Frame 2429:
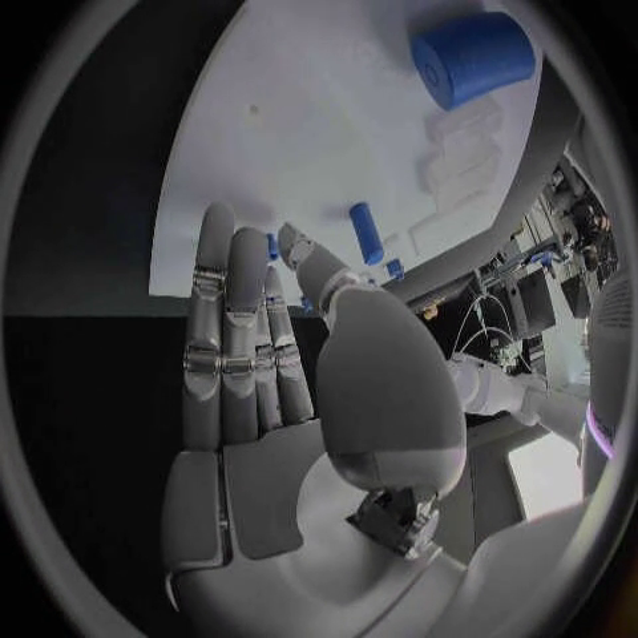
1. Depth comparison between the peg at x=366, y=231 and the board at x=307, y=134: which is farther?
The peg.
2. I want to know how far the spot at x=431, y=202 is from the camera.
Roughly 15.1 cm.
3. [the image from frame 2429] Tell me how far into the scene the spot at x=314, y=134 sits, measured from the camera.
Roughly 8.0 cm.
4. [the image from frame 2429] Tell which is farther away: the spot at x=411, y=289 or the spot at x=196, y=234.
The spot at x=411, y=289.
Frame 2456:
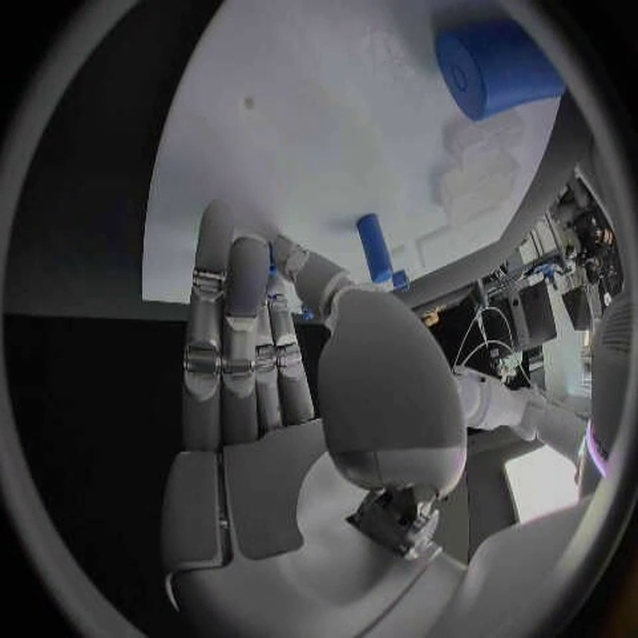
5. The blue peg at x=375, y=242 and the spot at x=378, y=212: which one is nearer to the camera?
The blue peg at x=375, y=242.
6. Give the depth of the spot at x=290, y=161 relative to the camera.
Roughly 7.8 cm.
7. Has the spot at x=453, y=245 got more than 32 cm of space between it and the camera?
No.
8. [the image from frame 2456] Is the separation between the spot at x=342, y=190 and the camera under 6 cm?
No.
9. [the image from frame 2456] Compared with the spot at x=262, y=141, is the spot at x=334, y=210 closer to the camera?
No.
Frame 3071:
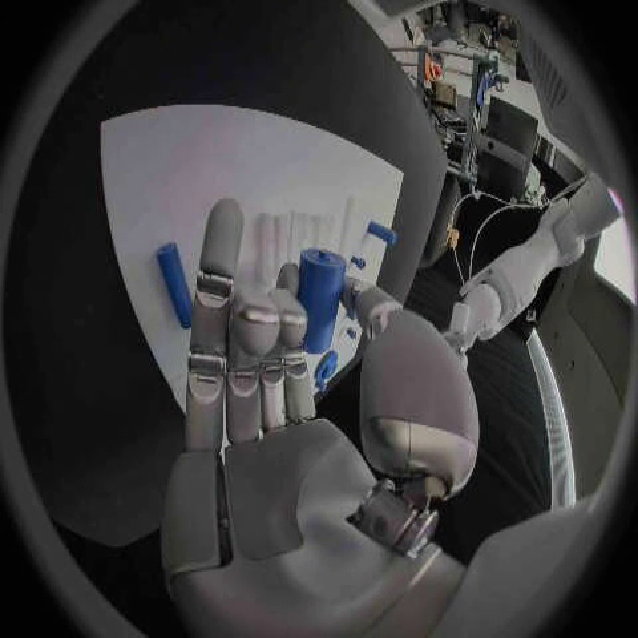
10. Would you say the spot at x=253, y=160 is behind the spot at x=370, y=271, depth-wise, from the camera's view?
No.
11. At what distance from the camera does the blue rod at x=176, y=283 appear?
Roughly 9.4 cm.
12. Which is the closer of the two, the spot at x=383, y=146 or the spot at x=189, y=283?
The spot at x=189, y=283.
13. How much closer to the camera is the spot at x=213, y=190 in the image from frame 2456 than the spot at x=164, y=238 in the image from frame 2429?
2.3 cm.
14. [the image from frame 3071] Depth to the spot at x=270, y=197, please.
Roughly 12.9 cm.
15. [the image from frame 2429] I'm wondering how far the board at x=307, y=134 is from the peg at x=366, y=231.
Roughly 6.6 cm.
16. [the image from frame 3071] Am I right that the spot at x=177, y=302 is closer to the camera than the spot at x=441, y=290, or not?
Yes.
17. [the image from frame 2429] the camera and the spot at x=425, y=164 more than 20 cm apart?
No.
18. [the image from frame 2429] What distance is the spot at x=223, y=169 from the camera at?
Roughly 8.0 cm.
